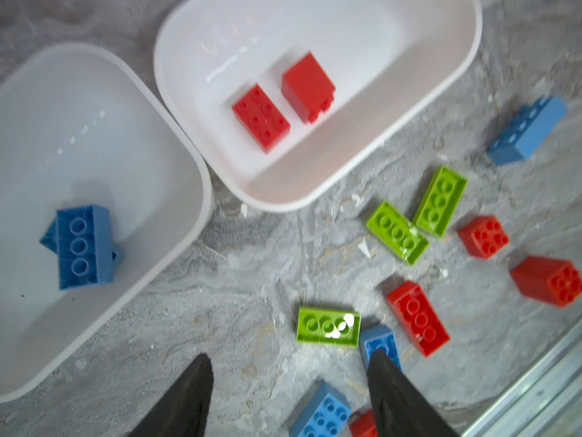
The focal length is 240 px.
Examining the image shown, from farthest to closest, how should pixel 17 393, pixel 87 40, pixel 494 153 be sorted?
pixel 494 153 → pixel 87 40 → pixel 17 393

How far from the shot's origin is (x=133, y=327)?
24.0 centimetres

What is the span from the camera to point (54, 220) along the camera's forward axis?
221mm

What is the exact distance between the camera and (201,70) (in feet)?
0.710

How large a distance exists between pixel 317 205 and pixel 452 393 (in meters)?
0.247

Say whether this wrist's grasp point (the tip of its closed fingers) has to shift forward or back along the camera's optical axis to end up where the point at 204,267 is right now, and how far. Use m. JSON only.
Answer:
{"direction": "forward", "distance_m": 0.151}

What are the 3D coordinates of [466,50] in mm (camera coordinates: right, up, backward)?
(141, 126, -200)

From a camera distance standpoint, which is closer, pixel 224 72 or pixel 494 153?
pixel 224 72

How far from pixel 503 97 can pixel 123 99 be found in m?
0.385

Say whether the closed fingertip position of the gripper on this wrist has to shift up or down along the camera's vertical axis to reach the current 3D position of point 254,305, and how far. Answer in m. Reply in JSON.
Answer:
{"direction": "down", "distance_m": 0.031}

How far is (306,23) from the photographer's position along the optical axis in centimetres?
24.5

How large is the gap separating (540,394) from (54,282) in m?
0.532

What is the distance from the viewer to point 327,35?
0.248 metres

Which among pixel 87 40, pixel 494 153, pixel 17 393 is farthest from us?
pixel 494 153

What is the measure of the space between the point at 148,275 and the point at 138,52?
0.201 m

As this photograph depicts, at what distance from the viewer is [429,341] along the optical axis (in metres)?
0.243

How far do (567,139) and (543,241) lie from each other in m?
0.109

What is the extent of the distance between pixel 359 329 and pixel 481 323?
0.144 metres

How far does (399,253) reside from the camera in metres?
0.248

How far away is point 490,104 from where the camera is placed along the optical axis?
267mm

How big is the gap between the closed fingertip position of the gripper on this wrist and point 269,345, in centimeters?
17.4

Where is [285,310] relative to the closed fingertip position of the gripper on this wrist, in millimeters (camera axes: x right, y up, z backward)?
(-5, -38, -158)

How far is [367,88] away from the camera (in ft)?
0.832

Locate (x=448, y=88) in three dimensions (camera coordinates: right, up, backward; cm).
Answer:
(16.7, 12.9, -26.3)

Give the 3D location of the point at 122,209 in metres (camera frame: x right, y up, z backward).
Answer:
(-0.162, 0.007, -0.235)

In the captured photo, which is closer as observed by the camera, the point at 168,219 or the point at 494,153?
the point at 168,219

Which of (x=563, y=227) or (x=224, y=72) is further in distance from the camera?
(x=563, y=227)
